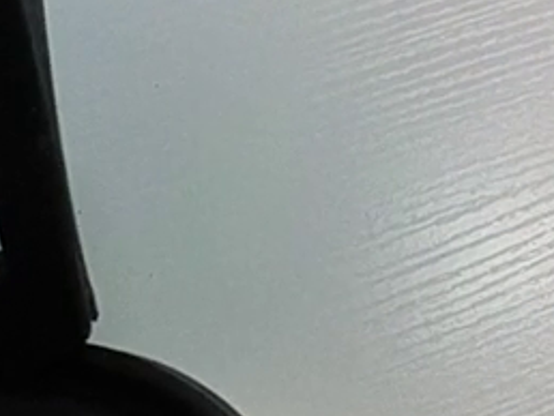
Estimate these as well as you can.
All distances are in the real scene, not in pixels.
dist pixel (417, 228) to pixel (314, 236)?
28 mm

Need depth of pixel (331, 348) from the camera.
191 mm

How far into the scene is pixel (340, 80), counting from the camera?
212 mm

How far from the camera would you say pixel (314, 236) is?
200 mm

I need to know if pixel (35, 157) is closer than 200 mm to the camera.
Yes

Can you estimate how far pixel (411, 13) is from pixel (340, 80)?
32 mm

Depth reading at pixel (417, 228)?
198 mm

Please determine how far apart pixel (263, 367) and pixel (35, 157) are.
118 mm

